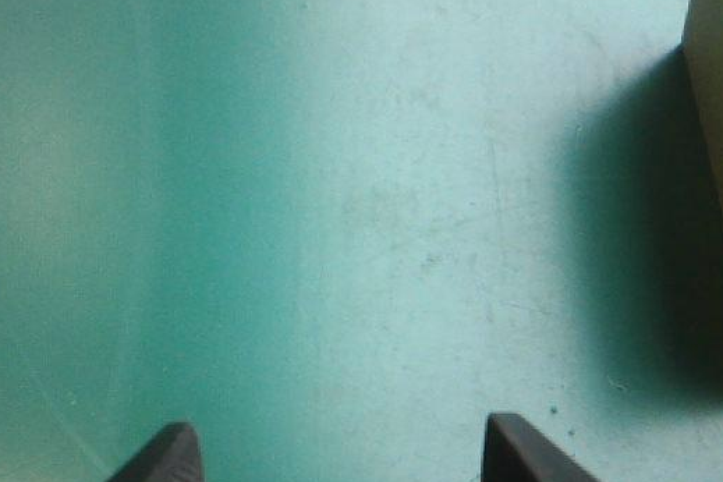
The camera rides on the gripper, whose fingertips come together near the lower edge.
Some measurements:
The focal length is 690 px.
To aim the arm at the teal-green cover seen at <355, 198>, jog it 9 mm right and 0 mm up.
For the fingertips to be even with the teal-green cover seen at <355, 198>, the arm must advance 201 mm.
